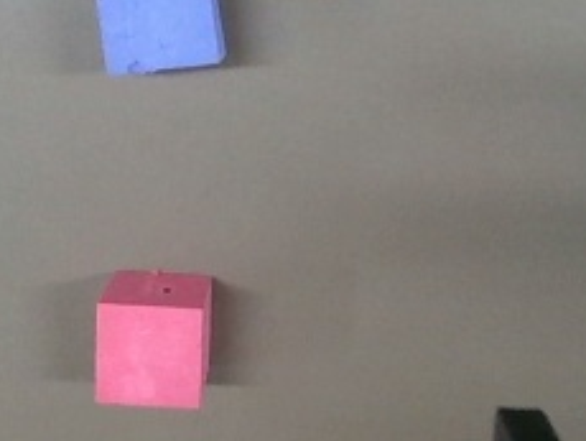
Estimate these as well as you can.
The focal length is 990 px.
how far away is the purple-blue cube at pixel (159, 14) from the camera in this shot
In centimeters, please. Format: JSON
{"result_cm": 52.9}

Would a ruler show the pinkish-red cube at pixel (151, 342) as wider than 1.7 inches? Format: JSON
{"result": true}

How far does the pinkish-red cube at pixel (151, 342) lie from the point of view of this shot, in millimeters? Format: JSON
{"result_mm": 552}

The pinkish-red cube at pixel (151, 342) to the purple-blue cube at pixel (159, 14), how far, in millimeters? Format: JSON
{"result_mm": 183}

